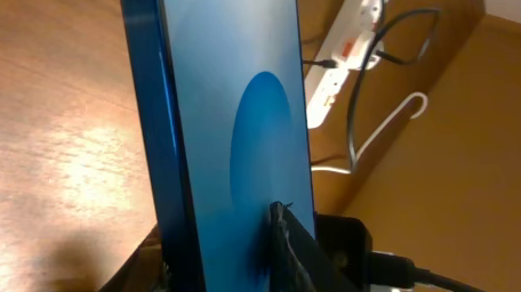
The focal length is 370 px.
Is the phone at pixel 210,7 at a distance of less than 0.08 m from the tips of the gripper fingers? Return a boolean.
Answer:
True
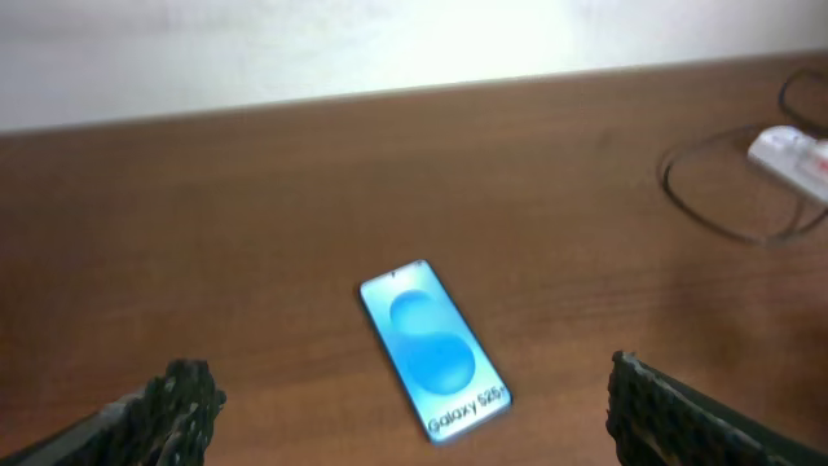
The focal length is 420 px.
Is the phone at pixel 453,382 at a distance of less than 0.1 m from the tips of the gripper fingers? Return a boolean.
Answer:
False
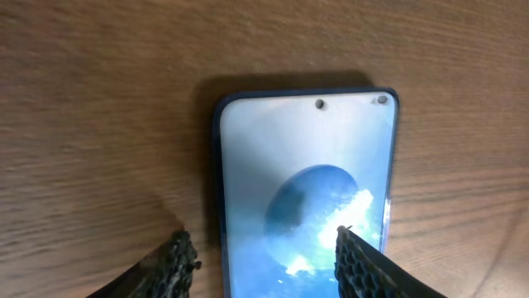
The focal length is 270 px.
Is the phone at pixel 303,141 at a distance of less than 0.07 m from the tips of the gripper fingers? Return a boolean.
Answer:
True
